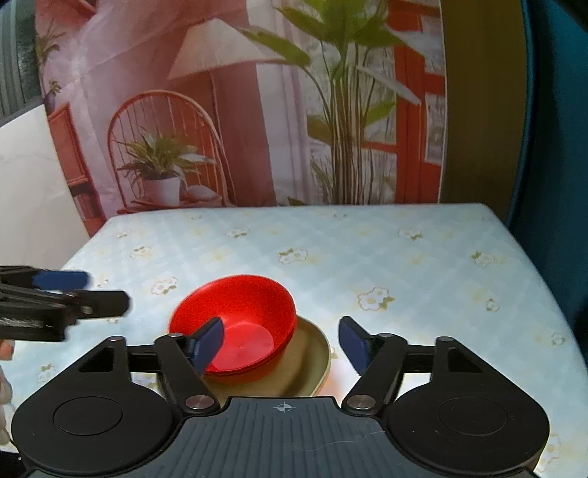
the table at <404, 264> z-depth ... 37.5 cm
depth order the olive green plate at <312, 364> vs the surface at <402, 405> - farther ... The olive green plate at <312, 364>
